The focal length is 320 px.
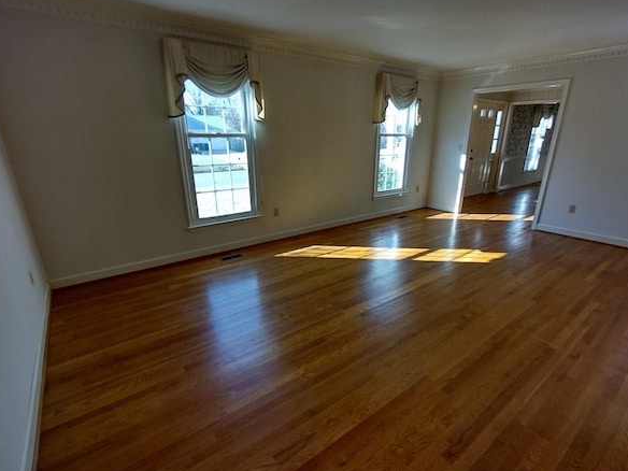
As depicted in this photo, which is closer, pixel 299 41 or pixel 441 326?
pixel 441 326

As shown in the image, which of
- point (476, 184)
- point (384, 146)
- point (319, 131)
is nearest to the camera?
point (319, 131)

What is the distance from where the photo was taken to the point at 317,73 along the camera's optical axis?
4.10 metres

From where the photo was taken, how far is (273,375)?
6.16 ft

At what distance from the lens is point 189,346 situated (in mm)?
2147

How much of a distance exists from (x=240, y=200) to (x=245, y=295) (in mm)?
1469

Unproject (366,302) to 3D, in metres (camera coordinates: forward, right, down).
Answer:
(2.70, 0.45, 0.58)

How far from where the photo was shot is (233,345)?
2.16m

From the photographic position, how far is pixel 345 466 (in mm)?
1356

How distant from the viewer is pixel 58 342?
222 cm

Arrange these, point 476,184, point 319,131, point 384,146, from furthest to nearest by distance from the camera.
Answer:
point 476,184 → point 384,146 → point 319,131

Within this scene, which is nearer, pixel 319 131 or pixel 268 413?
pixel 268 413

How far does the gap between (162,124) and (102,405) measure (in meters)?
2.53

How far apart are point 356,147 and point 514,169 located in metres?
5.54

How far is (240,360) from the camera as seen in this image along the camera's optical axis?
6.59 ft

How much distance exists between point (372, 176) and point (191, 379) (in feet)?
13.6

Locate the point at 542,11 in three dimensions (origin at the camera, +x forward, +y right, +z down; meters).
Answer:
(2.69, 1.91, -1.87)

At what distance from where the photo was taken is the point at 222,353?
2081 millimetres

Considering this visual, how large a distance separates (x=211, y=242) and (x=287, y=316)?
5.72 ft

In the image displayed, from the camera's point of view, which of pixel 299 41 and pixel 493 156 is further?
pixel 493 156

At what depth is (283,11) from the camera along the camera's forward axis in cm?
278

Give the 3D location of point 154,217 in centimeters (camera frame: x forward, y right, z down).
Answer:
(333, -166, -18)

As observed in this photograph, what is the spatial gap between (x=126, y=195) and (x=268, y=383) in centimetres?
238
